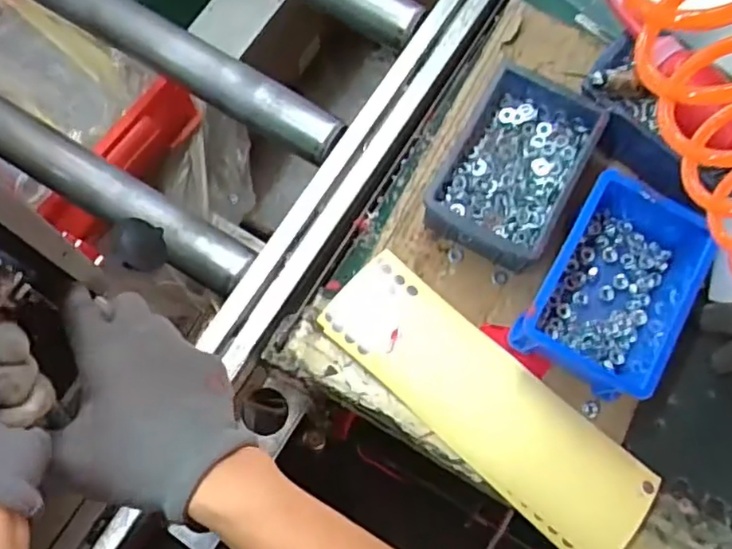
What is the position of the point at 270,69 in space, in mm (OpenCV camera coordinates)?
(-176, -376, 1174)

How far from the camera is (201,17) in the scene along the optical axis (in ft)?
2.83

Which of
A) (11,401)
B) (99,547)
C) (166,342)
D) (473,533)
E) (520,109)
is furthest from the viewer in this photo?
(473,533)

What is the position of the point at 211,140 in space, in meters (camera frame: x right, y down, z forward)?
(-0.211, -0.182, 0.867)

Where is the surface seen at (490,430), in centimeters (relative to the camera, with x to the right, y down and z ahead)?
(9.0, 11.3, 46.2)

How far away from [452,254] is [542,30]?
23.2 centimetres

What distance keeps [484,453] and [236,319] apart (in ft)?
0.71

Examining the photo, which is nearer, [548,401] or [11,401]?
[11,401]

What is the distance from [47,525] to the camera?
0.45 m

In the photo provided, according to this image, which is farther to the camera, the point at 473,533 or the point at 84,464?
the point at 473,533

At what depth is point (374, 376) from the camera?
478 mm

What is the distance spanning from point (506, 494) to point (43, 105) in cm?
65.4

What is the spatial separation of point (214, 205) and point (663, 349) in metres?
0.59

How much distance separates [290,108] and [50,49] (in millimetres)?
422

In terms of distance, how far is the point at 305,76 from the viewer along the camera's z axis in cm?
137.7

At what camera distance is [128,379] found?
0.33 meters

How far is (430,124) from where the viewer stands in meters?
0.55

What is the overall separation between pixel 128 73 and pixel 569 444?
1.974 feet

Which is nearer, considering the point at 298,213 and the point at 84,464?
the point at 84,464

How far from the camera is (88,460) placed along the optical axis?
31.0 centimetres

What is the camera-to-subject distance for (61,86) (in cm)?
75.6

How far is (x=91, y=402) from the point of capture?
325mm

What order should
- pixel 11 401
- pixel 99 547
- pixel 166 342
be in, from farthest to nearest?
1. pixel 99 547
2. pixel 166 342
3. pixel 11 401
